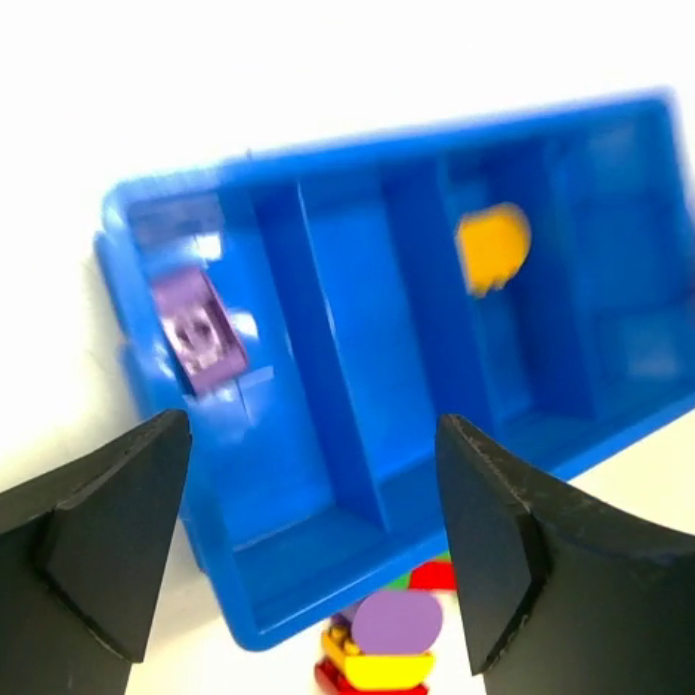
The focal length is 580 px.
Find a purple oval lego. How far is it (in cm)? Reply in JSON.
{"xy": [398, 621], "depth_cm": 33.4}
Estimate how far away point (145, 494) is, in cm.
11.8
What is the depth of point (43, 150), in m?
0.270
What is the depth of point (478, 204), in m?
0.380
